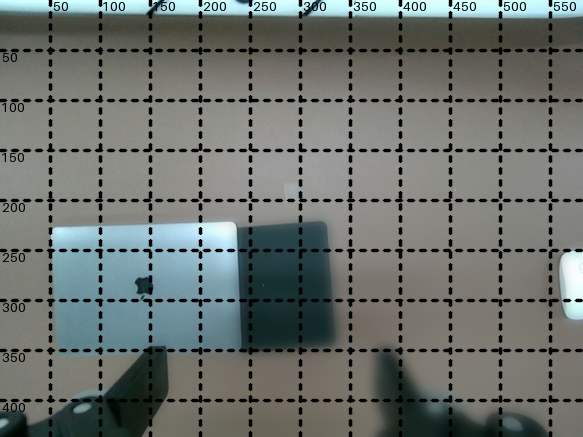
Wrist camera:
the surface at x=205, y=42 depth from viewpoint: 56.9 centimetres
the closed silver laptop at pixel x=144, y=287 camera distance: 56.7 centimetres
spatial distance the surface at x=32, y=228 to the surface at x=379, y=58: 63.4 centimetres
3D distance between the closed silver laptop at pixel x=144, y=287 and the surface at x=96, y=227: 12.5 centimetres
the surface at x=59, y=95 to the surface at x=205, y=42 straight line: 25.4 centimetres
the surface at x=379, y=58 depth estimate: 56.8 centimetres
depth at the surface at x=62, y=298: 56.8 centimetres
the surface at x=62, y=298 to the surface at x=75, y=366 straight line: 12.0 centimetres
